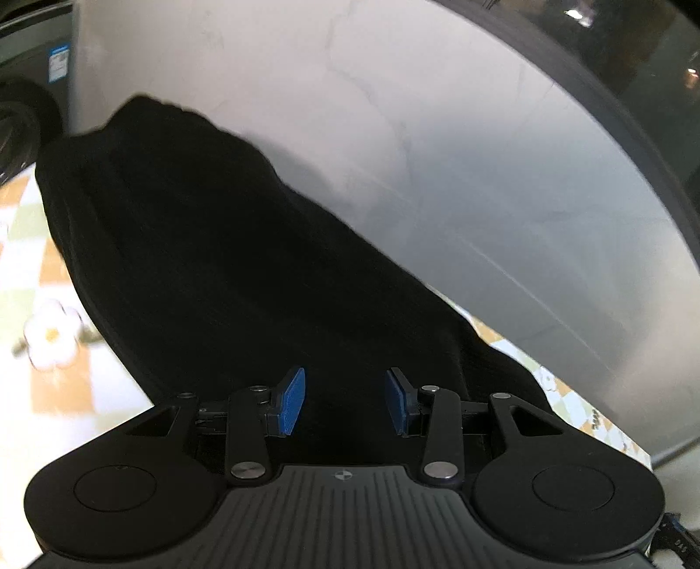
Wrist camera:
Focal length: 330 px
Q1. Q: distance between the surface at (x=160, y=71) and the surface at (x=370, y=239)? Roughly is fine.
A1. 58 cm.

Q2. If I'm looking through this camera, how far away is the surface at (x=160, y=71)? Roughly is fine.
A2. 48 cm.

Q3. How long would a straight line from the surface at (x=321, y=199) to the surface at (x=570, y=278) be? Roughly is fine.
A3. 45 cm.

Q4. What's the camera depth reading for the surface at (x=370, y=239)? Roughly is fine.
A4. 58 cm.

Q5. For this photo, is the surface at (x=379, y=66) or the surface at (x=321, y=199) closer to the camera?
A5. The surface at (x=379, y=66).

